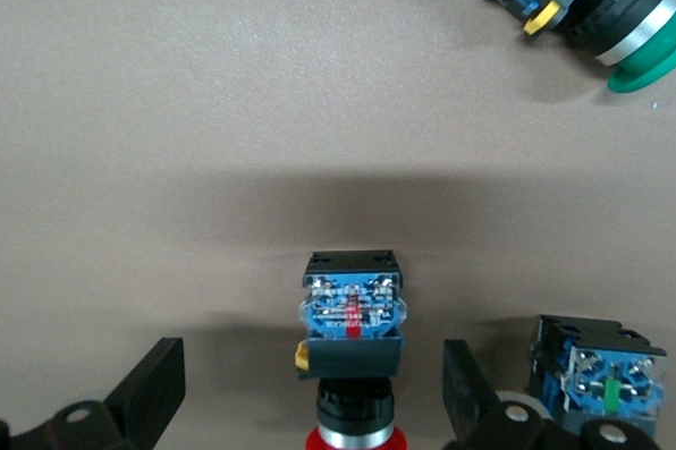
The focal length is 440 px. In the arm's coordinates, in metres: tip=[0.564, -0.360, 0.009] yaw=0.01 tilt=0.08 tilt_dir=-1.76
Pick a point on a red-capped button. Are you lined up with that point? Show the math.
Red-capped button: pixel (352, 344)
Spot straight below the gripper: (315, 349)
Error right in the picture ≈ 0.013 m
Error up in the picture ≈ 0.008 m
Picture right, in the arm's axes = (cos(yaw), sin(yaw)) = (cos(0.01), sin(0.01)) = (1.000, 0.010)
Picture up, in the arm's axes = (-sin(yaw), cos(yaw)) = (-0.010, 1.000)
Move = error right · picture right + error up · picture up = 0.013 · (1.000, 0.010) + 0.008 · (-0.010, 1.000) = (0.013, 0.008) m
Target = tip + move = (0.564, -0.360) + (0.013, 0.008) = (0.577, -0.352) m
Length of the move = √(0.013² + 0.008²) = 0.015 m
Lined up (within 0.02 m)? 0.015 < 0.02, so yes
